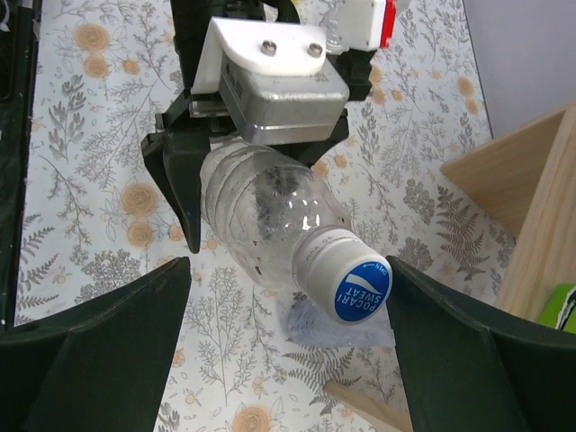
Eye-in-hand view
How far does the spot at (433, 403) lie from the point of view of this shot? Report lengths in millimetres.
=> 97 mm or so.
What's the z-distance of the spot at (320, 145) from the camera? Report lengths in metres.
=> Close to 0.214 m.
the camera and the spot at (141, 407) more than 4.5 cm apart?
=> Yes
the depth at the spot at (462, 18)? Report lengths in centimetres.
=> Its depth is about 68.6 cm.
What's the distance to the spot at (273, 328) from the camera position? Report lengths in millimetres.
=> Depth: 429 mm.
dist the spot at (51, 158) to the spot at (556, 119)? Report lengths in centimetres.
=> approx 57.4 cm
